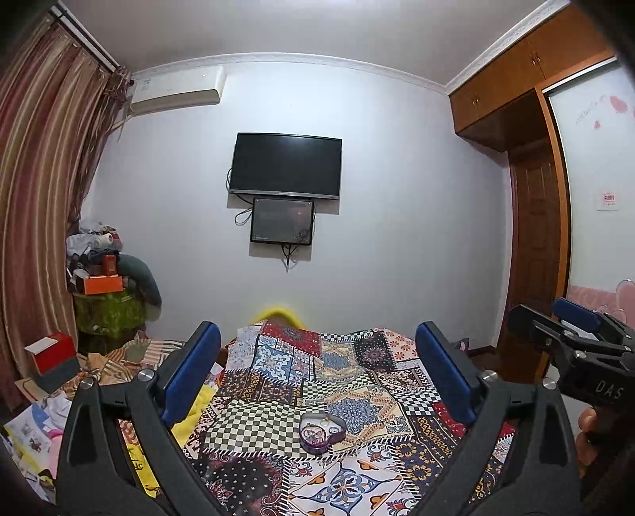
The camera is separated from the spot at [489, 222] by 72.4 inches.
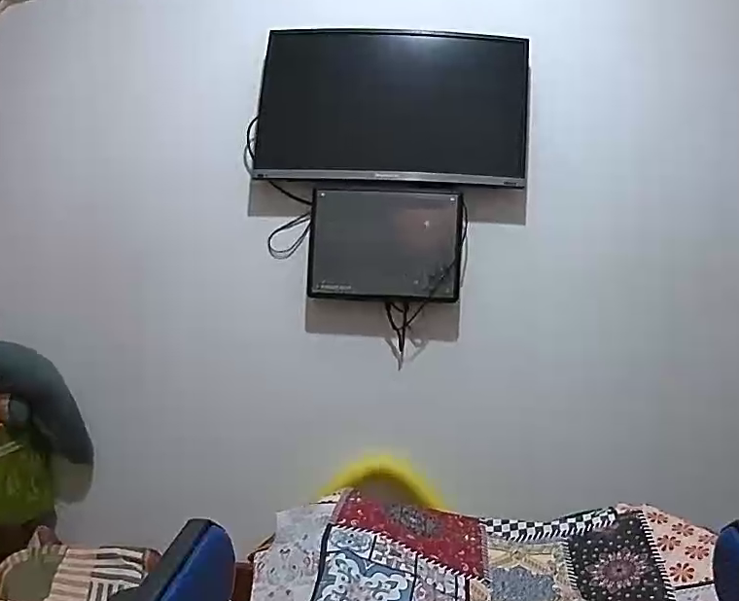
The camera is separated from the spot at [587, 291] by 63.0 inches.
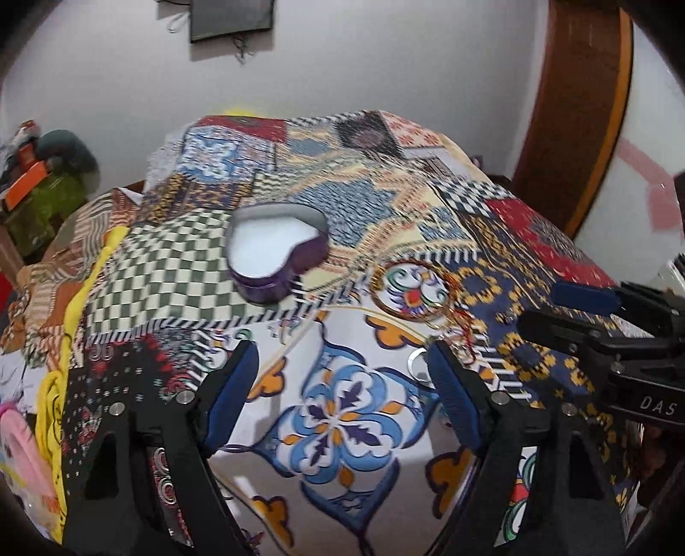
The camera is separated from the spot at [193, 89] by 35.6 inches.
